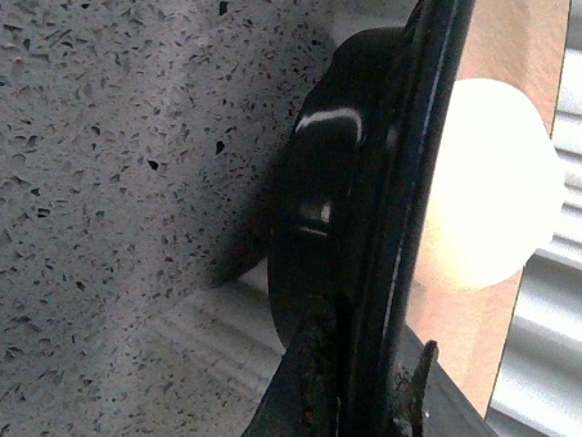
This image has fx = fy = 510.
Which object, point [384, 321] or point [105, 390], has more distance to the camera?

Point [105, 390]

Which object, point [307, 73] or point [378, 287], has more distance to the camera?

Point [307, 73]

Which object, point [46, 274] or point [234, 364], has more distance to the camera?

Point [234, 364]

